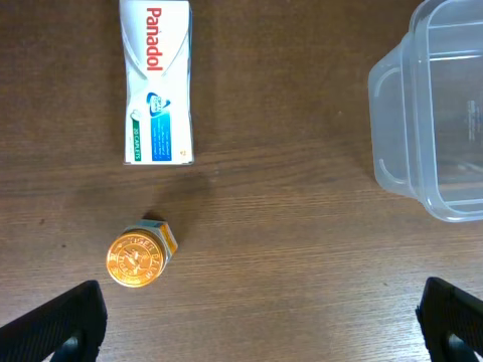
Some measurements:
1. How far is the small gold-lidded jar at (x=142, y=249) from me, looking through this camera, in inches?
That's 8.8 inches.
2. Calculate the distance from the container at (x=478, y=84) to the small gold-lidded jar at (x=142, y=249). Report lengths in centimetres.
Around 31.4 centimetres.
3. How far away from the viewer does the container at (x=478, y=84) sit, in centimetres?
29.2 centimetres or so.
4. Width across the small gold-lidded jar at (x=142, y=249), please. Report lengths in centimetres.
It's about 3.8 centimetres across.
